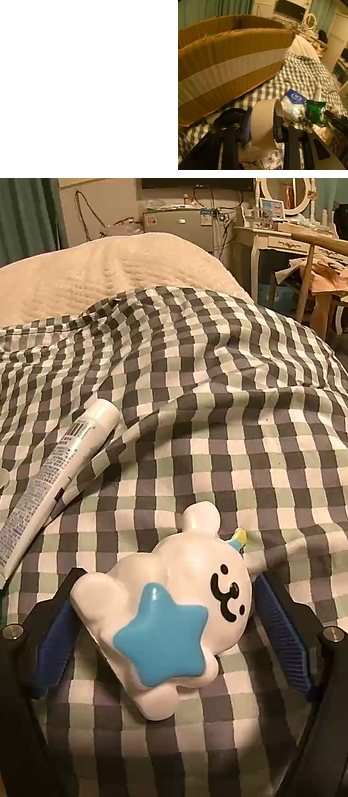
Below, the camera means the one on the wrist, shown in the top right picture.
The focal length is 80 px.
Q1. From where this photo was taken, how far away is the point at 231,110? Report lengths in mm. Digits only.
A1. 127

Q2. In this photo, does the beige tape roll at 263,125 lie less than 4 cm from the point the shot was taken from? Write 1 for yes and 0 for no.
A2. 0

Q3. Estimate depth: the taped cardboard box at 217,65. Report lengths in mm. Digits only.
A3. 66

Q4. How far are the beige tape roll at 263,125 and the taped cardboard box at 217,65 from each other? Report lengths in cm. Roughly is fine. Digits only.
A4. 8

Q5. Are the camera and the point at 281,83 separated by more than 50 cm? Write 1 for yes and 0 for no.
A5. 0

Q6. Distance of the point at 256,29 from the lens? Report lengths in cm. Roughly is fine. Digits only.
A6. 7

